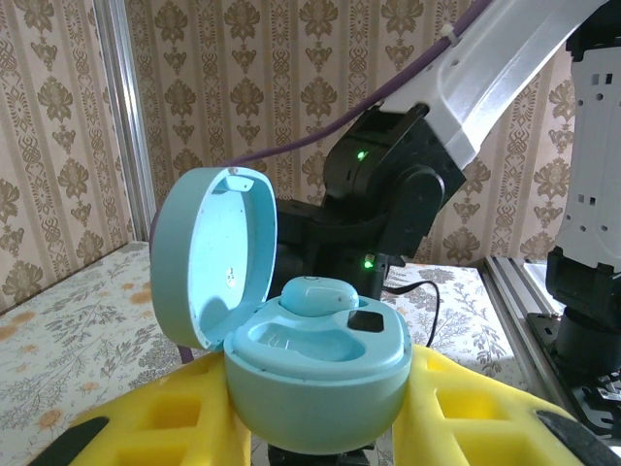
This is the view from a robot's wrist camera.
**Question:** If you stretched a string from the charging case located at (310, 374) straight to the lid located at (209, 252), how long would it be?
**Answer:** 4.1 cm.

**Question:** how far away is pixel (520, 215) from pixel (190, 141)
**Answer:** 66.0 cm.

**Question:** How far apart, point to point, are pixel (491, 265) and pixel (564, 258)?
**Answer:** 30.9 cm.

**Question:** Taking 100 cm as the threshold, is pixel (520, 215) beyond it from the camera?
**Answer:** No.

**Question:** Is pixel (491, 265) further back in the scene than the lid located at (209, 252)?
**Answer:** Yes.

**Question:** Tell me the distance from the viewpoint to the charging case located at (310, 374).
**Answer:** 6.3 cm.

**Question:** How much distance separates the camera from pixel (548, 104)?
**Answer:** 62.5 cm.

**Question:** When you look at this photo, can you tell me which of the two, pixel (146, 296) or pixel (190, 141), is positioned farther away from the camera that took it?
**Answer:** Pixel (190, 141).

